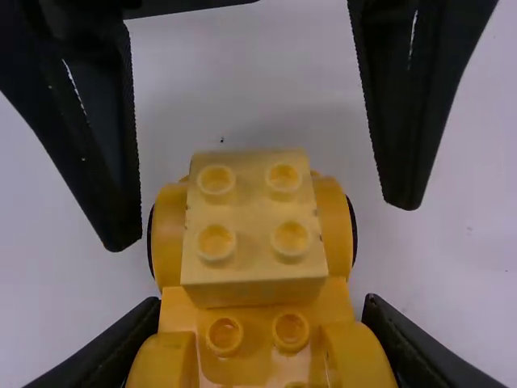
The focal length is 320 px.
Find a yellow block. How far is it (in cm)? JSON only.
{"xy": [254, 250], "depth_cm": 7.2}
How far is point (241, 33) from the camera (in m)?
0.201
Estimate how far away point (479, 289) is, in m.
0.105
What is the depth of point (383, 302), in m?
0.084
